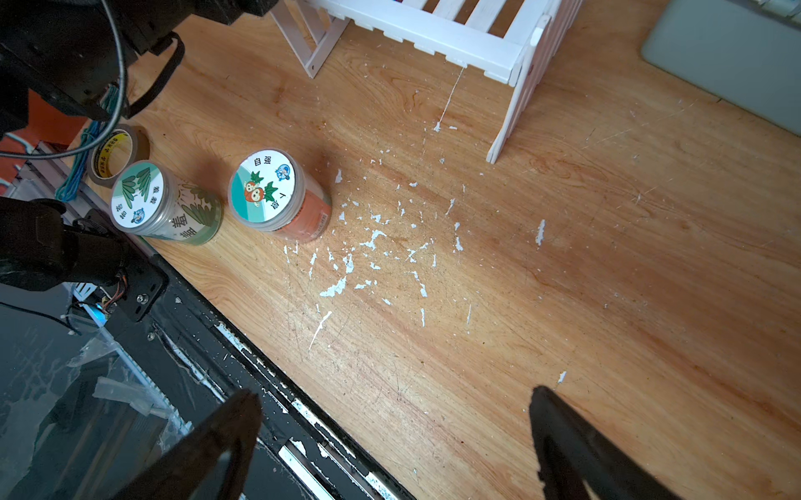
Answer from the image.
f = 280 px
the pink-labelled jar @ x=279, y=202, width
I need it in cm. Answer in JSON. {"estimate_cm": 7.5}
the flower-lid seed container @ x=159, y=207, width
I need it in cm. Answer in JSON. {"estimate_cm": 7.3}
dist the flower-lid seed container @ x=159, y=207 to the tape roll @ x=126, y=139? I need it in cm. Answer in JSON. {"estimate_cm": 25.1}
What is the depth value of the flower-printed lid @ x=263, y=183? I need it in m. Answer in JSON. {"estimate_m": 0.294}
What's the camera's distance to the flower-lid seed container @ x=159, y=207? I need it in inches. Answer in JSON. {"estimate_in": 12.6}
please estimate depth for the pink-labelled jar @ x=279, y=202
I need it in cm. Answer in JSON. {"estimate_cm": 28.6}
